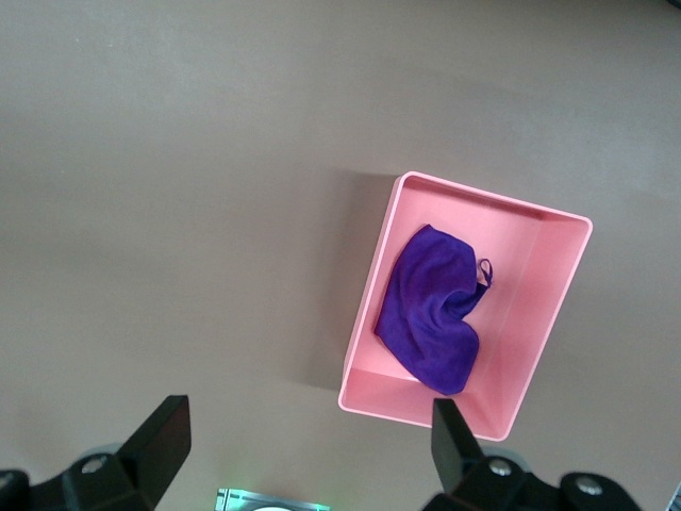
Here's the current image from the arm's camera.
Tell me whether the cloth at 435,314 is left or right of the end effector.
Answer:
Right
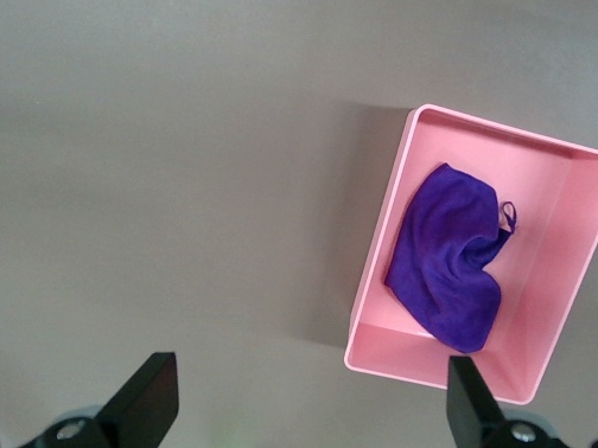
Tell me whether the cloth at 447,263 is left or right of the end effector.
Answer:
Right
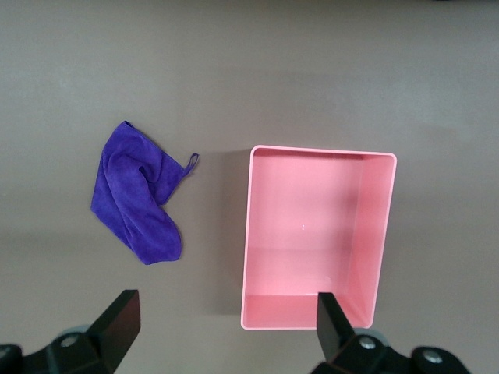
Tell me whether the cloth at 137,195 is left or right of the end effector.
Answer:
Left
